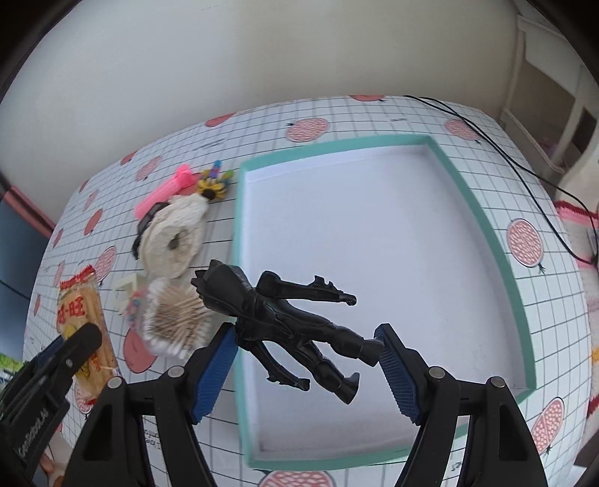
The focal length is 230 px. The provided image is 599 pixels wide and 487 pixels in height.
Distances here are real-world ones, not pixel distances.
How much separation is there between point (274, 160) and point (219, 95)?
324 millimetres

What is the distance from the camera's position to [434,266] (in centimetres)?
18.1

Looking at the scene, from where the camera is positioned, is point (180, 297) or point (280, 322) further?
point (180, 297)

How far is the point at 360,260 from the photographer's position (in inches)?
7.78

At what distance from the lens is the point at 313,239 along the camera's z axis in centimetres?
21.5

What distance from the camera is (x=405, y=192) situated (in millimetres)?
223

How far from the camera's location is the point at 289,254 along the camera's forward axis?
0.212 meters

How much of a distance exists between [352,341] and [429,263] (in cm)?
13.5

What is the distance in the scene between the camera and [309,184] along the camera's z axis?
24.9cm

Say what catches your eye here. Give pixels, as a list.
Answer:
- black cable (524,169)
- tray (483,210)

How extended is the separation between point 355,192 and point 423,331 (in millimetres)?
154

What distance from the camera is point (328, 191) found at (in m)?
0.240

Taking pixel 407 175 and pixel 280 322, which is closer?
pixel 280 322

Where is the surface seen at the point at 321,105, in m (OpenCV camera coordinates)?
(0.031, -0.272, 0.348)

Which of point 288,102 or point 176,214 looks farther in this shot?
point 288,102

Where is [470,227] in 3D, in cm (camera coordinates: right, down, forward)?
(17.1, -3.0, 19.0)

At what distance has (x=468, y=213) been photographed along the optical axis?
0.643ft

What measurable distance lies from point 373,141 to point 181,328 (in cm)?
28.1
